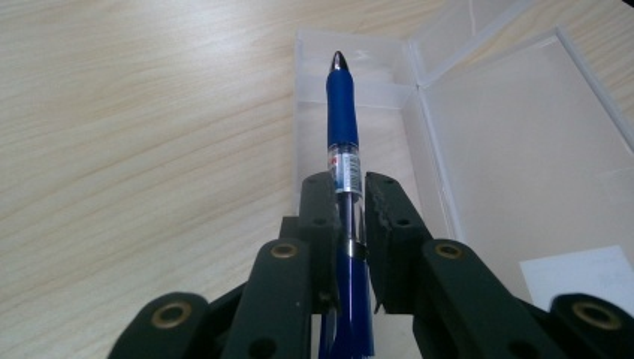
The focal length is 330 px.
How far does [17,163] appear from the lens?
0.489 feet

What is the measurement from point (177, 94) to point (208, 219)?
8.0cm

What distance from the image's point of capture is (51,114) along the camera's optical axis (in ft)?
0.54

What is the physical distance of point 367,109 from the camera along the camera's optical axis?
20.0cm

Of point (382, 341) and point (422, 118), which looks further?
point (422, 118)

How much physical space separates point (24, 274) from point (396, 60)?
228mm

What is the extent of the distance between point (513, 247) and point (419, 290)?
0.08m

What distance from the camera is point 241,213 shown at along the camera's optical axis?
0.15 metres

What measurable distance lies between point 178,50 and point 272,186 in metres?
0.11

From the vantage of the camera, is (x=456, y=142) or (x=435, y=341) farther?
(x=456, y=142)

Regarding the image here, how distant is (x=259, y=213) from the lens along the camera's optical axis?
155 mm

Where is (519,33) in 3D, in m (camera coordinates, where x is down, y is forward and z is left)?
(-0.125, 0.275, -0.173)

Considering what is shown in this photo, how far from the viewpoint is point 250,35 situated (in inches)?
8.65

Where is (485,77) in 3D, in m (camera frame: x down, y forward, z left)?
(-0.057, 0.179, -0.093)

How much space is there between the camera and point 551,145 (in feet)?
0.46

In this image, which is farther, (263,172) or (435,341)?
(263,172)

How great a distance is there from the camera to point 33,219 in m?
0.14
